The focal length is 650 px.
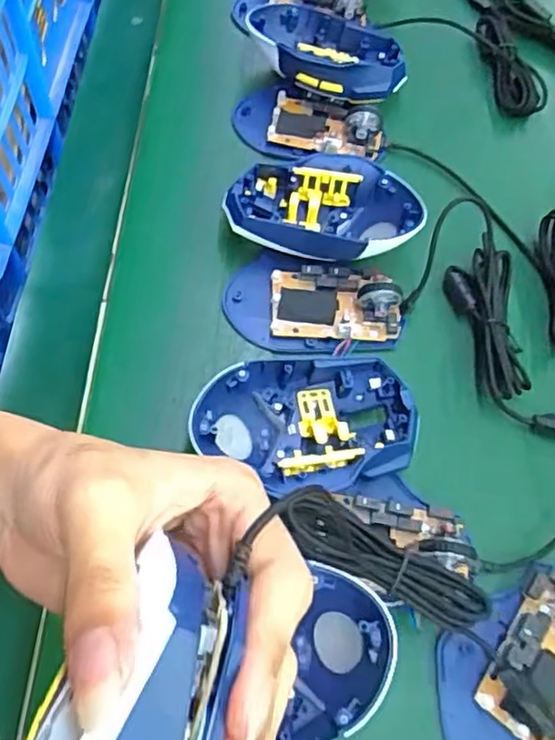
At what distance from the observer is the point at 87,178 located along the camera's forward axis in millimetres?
431

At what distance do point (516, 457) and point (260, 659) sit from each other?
264 millimetres

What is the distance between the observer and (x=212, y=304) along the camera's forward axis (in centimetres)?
40.2

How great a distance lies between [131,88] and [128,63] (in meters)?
0.030

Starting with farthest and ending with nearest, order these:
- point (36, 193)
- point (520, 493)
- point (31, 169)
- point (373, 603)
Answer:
point (36, 193) > point (31, 169) > point (520, 493) > point (373, 603)

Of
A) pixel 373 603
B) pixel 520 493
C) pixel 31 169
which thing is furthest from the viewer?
pixel 31 169

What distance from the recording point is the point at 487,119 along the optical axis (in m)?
0.498

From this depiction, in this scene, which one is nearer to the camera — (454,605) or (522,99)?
(454,605)

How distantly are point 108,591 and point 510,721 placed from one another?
0.240 m

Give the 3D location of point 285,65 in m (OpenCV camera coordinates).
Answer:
(0.005, -0.218, 0.439)

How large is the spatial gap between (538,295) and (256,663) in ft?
1.078

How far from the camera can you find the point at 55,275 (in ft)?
1.332

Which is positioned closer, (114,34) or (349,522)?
(349,522)

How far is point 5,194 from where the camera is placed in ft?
1.366

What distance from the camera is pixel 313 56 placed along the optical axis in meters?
0.435

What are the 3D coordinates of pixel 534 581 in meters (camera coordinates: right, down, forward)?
(0.128, 0.104, 0.352)

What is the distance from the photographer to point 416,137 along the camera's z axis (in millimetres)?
473

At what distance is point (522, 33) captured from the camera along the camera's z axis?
1.671 ft

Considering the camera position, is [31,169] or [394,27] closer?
[31,169]

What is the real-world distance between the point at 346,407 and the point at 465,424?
0.077 m

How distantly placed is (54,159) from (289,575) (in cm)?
41.6

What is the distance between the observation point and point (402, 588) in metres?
0.309

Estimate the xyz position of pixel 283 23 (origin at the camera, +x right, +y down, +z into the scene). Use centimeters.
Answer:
(0.4, -26.6, 46.9)
